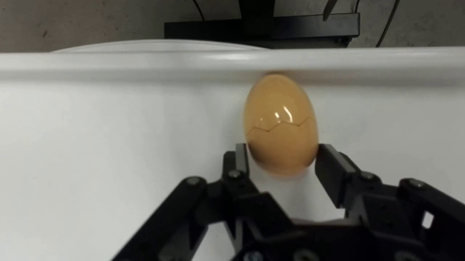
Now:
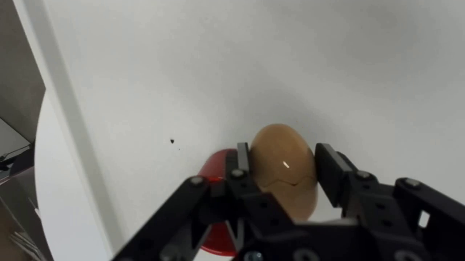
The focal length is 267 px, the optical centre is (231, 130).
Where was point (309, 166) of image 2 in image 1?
moved
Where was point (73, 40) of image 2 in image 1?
out of view
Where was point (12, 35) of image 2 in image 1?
out of view
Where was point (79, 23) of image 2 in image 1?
out of view
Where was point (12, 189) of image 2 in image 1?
out of view
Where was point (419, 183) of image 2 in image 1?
on the gripper
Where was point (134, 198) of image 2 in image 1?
out of view
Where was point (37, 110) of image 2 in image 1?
out of view
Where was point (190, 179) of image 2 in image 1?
on the gripper
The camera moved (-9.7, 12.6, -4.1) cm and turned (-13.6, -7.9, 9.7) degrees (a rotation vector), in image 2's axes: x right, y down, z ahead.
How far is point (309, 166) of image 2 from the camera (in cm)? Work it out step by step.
Match in image 1: it moved, so can't triangulate
Depth by eye ~ 16.1 cm
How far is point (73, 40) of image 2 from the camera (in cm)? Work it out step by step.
Match in image 1: out of view, so can't triangulate
Depth by eye ~ 34.0 cm
